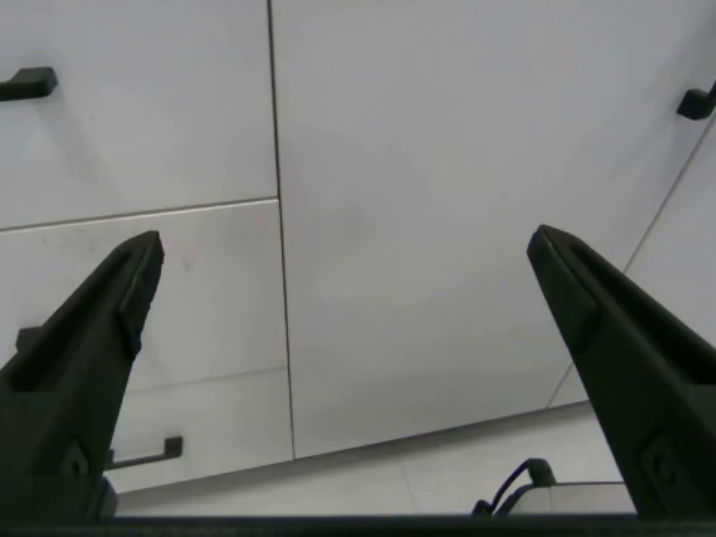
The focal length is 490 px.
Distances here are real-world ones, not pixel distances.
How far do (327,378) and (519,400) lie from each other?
1.047 feet

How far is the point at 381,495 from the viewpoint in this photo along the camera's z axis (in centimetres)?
75.5

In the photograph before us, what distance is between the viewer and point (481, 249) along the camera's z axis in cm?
49.5

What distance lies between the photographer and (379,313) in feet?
1.681

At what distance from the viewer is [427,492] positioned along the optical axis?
765 mm

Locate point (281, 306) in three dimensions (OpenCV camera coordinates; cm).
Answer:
(-7.4, 3.7, 46.7)

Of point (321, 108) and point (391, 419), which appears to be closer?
point (321, 108)

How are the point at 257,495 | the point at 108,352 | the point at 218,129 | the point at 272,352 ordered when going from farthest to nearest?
the point at 257,495
the point at 272,352
the point at 218,129
the point at 108,352

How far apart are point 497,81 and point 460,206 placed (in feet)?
0.365

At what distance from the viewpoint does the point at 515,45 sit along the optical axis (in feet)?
1.199

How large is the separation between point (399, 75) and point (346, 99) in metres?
0.040

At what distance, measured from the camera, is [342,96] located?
35.1 centimetres

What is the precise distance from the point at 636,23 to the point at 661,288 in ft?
1.198

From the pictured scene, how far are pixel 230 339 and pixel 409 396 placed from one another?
0.265m

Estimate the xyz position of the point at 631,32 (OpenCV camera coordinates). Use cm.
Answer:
(20.3, -17.6, 38.8)

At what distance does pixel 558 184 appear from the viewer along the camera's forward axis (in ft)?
1.532

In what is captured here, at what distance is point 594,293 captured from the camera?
11.4cm

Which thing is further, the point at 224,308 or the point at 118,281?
the point at 224,308

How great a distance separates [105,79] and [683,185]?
0.534m

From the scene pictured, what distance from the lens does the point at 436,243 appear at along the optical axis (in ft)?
1.546

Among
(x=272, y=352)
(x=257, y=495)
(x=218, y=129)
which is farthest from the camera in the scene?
(x=257, y=495)

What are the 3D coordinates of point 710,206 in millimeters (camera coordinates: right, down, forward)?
(372, -65, 555)
